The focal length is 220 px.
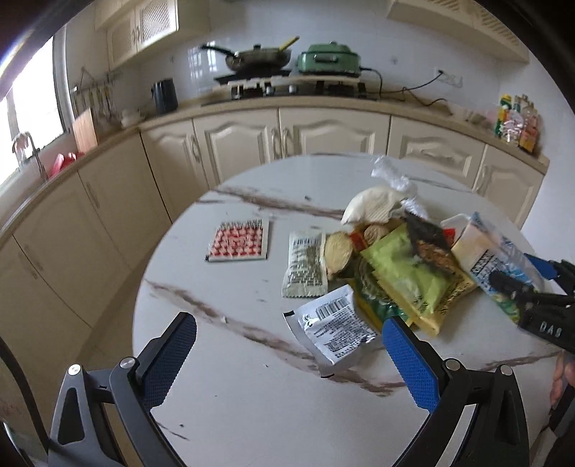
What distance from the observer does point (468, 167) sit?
65.2 centimetres

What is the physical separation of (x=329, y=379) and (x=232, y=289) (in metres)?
0.12

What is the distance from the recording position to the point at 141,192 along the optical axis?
3.357 ft

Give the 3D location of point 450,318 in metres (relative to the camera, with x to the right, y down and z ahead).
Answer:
(0.150, 0.063, 0.167)

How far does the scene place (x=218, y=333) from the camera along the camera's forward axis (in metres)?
0.18

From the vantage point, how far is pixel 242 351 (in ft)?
0.55

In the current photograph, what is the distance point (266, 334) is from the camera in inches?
6.94

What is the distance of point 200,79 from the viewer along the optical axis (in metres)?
1.12

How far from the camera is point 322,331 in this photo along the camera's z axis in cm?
17.2

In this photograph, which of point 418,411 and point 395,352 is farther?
point 418,411

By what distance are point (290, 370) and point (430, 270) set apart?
14.8 cm

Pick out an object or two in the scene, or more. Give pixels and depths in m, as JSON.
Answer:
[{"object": "silver sachet", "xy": [332, 329], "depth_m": 0.172}]

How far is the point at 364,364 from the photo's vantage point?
152 mm

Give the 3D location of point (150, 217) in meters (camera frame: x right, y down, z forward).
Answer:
(-0.807, -0.199, 1.129)

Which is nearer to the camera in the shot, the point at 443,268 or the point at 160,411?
the point at 160,411

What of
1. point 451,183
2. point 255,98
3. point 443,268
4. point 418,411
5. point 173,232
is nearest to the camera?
point 418,411

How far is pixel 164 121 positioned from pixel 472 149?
4.429ft

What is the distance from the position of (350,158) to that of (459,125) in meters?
0.59
